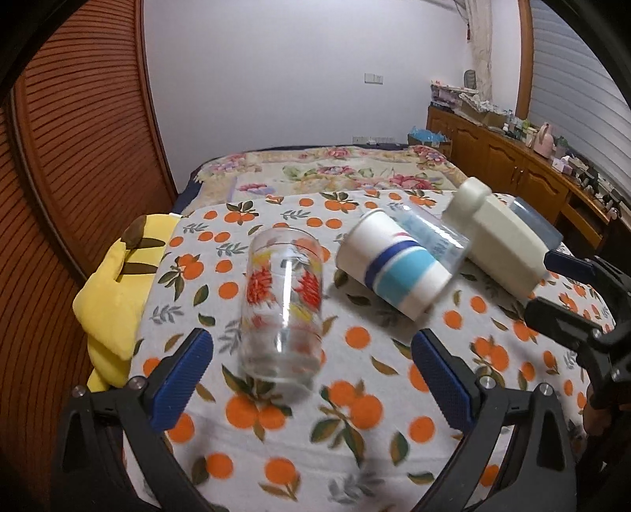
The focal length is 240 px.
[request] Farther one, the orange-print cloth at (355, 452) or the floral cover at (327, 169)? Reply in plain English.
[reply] The more distant is the floral cover.
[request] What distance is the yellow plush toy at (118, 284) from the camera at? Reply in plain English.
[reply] Looks like 31.5 centimeters.
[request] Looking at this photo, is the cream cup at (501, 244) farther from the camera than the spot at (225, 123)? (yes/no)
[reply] No.
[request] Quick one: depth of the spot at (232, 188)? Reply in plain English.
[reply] It's 88.0 centimeters away.
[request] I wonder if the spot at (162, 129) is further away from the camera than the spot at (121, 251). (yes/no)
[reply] Yes.
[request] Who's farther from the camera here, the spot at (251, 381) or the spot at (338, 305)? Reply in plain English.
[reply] The spot at (338, 305) is farther.
